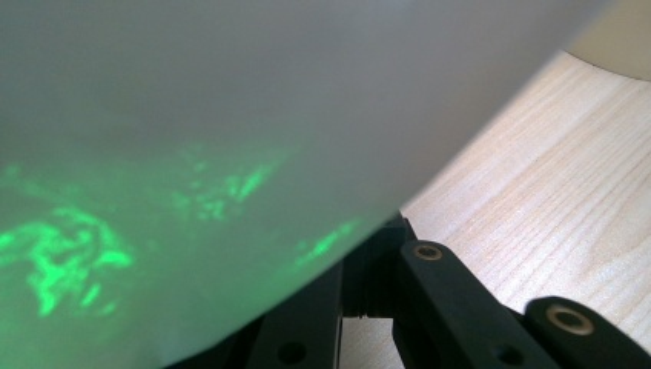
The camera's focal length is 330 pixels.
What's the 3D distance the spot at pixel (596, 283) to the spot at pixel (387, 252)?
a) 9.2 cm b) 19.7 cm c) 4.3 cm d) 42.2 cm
a) 9.2 cm

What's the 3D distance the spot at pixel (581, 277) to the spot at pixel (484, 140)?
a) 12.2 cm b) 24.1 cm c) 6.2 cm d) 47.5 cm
c) 6.2 cm

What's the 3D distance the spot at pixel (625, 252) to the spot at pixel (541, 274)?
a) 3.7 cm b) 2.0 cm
a) 3.7 cm

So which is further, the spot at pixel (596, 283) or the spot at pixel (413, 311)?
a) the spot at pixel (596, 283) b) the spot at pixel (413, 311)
a) the spot at pixel (596, 283)

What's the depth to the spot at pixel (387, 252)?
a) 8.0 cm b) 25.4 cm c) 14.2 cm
a) 8.0 cm

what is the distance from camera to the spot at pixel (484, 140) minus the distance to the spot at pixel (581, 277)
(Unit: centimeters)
2.4 cm.

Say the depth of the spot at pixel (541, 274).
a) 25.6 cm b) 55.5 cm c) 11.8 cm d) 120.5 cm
c) 11.8 cm

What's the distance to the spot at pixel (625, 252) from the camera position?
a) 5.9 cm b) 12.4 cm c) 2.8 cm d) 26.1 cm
b) 12.4 cm

